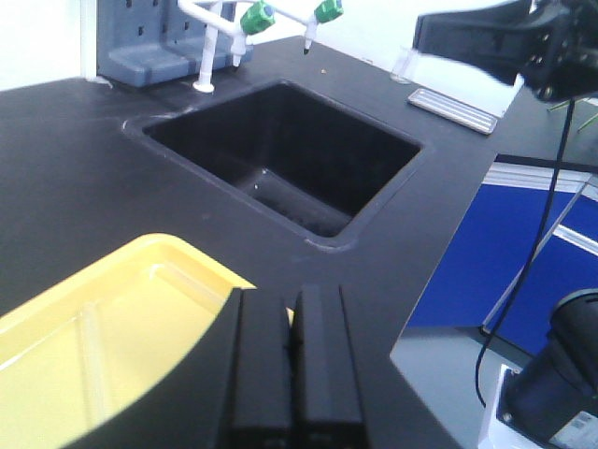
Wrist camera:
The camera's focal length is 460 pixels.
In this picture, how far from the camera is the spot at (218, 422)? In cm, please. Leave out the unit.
7.2

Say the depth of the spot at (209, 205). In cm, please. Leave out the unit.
65.8

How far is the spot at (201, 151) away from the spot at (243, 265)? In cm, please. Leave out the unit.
45.0

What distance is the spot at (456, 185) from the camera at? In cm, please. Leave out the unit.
90.4

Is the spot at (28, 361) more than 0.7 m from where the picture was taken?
no

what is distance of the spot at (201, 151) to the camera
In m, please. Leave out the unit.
0.965

